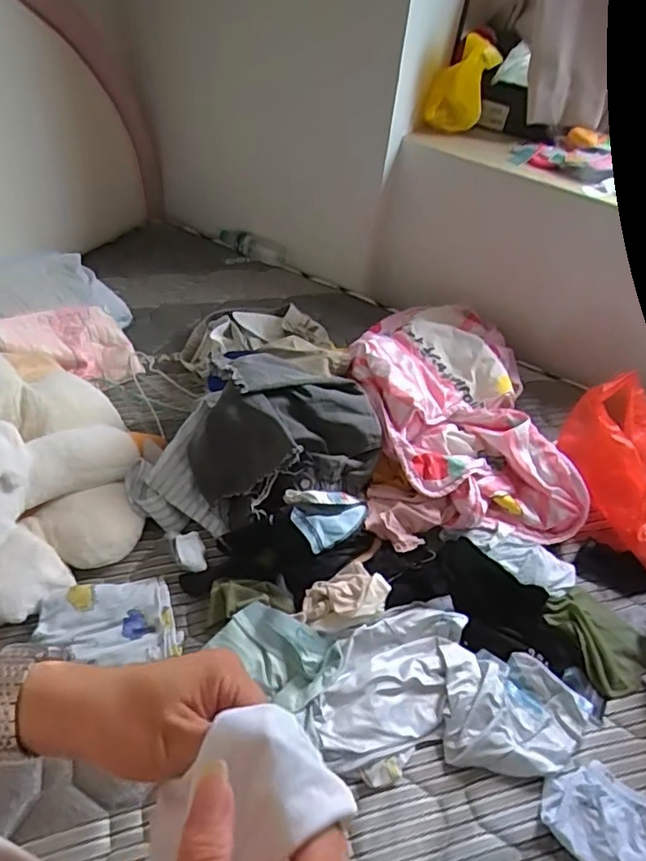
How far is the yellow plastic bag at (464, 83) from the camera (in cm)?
138.9
